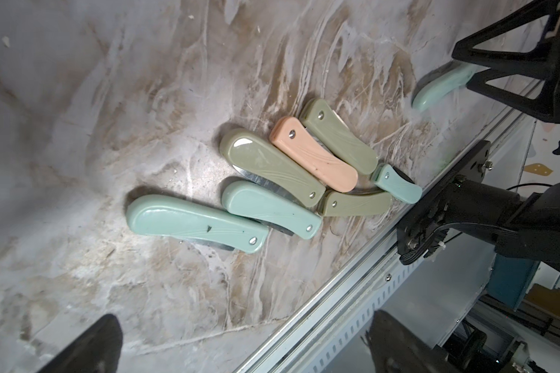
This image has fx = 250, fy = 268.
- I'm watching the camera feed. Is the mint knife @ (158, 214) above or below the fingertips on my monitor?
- In the photo, the mint knife @ (158, 214) is above the fingertips.
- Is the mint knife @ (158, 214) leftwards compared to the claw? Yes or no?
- yes
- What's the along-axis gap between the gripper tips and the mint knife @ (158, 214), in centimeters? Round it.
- It's 5cm.
